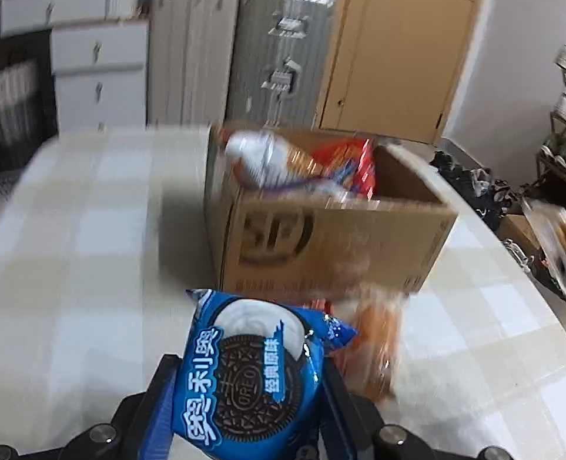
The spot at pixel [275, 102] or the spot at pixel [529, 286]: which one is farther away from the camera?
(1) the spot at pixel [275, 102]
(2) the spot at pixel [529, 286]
(1)
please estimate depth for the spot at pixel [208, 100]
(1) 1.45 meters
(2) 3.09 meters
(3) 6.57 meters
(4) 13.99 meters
(1)
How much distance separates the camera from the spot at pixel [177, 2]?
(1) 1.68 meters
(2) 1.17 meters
(2)
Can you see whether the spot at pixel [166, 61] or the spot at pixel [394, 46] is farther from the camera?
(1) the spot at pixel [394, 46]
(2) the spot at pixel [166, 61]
(1)
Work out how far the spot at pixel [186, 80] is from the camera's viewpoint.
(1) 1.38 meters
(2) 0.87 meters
(1)
